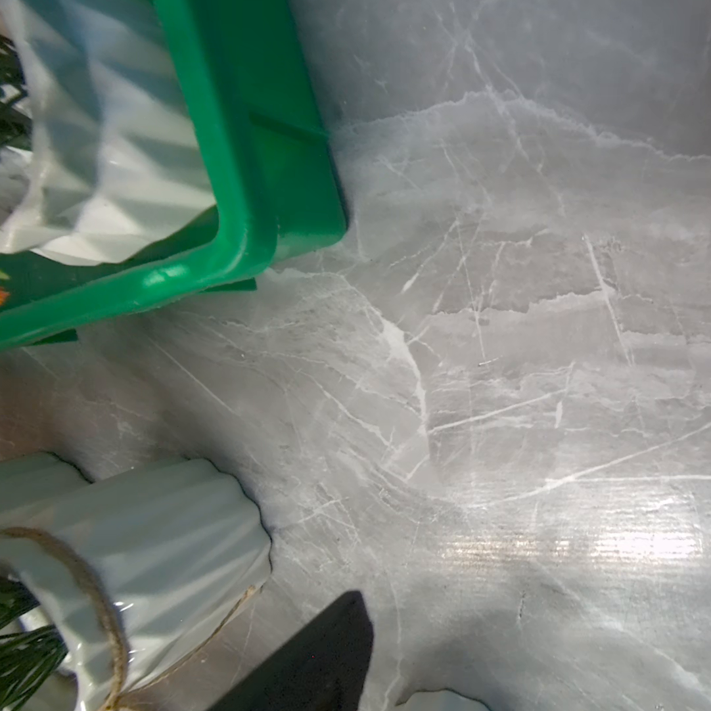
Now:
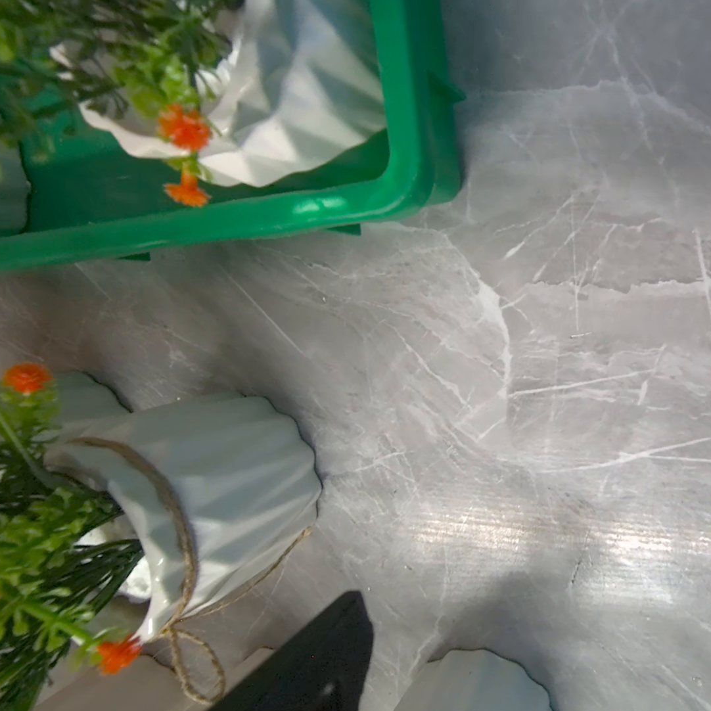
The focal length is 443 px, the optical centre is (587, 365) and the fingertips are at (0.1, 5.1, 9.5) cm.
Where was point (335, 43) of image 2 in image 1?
[152, 107]
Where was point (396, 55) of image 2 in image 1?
[206, 110]
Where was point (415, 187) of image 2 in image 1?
[251, 244]
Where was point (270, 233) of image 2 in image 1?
[135, 308]
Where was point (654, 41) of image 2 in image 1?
[512, 41]
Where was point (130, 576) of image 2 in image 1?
[64, 659]
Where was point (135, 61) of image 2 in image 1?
out of view
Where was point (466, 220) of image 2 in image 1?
[360, 258]
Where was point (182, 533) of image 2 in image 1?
[103, 614]
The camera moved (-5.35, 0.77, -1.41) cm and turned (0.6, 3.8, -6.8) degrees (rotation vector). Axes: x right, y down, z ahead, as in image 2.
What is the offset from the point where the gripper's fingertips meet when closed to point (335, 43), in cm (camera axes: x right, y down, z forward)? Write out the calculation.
Match in image 1: (152, 107)
Lens distortion: small
Corrected for the turn = (152, 107) rotated by (-0.6, -3.8, 6.8) degrees = (130, 41)
Parallax in x = 130 − 335 = -205 px
Pixels from centre = 130 − 587 = -457 px
Depth = (focal length × move right − pixels from centre × move ahead) ÷ parallax = (443 × (-5.35) − (-457) × (-1.41)) ÷ (-205) = (-2370.05 − 644.37) ÷ (-205) = -3014.42 ÷ (-205) = 14.7 cm
Right of the camera ≈ -8.4 cm
Down from the camera ≈ -10.0 cm
Offset = (right, down, depth) − fingertips = (-8.4, -10.0, 14.7) − (0.1, 5.1, 9.5) = (-8.5, -15.1, 5.2) cm
Would the fingertips close on that exact spot? no
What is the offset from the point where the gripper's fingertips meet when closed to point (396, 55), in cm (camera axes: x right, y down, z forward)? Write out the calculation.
Match in image 1: (206, 110)
Lens distortion: small
Corrected for the turn = (206, 110) rotated by (-0.6, -3.8, 6.8) degrees = (190, 54)
Parallax in x = 190 − 396 = -206 px
Pixels from centre = 190 − 587 = -397 px
Depth = (focal length × move right − pixels from centre × move ahead) ÷ parallax = (443 × (-5.35) − (-397) × (-1.41)) ÷ (-206) = (-2370.05 − 559.77) ÷ (-206) = -2929.82 ÷ (-206) = 14.2 cm
Right of the camera ≈ -6.1 cm
Down from the camera ≈ -9.3 cm
Offset = (right, down, depth) − fingertips = (-6.1, -9.3, 14.2) − (0.1, 5.1, 9.5) = (-6.2, -14.4, 4.7) cm
Would the fingertips close on that exact spot? no
